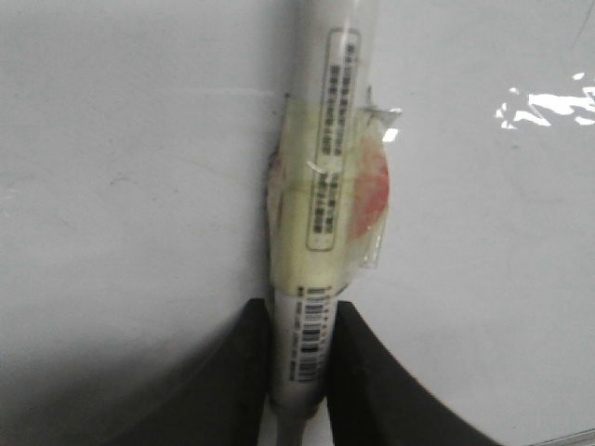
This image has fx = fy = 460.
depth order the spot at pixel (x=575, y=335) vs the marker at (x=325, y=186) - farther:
the spot at pixel (x=575, y=335)
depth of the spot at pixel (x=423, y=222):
12 cm
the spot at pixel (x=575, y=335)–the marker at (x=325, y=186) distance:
10 cm
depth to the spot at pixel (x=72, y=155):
10 cm
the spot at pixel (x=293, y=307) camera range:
10 cm
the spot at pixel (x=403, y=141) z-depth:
11 cm
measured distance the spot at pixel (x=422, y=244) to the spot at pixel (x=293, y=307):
4 cm
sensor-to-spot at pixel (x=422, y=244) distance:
12 cm
